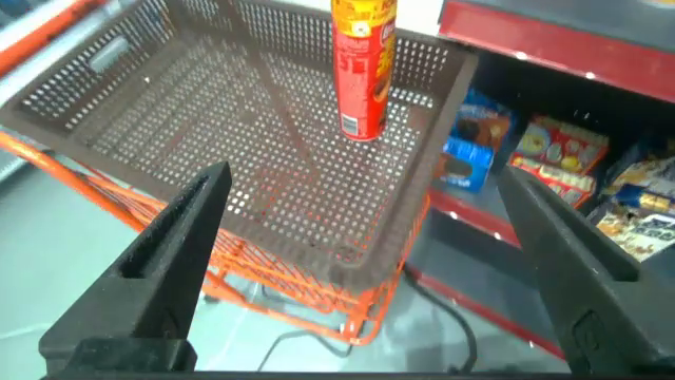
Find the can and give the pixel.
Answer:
(362, 69)

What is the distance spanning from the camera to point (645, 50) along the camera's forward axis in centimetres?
35.2

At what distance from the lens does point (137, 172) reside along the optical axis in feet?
1.37

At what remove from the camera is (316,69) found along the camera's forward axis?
1.820ft

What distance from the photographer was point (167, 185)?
0.41 meters

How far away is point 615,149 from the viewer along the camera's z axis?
2.343 feet
